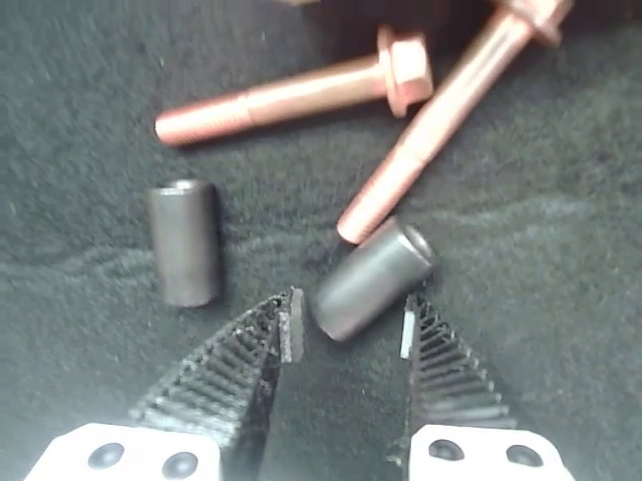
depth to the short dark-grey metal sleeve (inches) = 5
